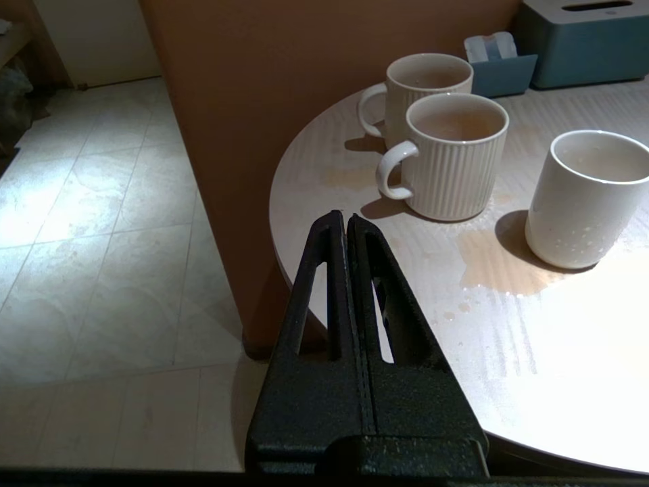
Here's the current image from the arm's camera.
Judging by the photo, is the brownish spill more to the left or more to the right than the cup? Left.
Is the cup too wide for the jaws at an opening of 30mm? Yep.
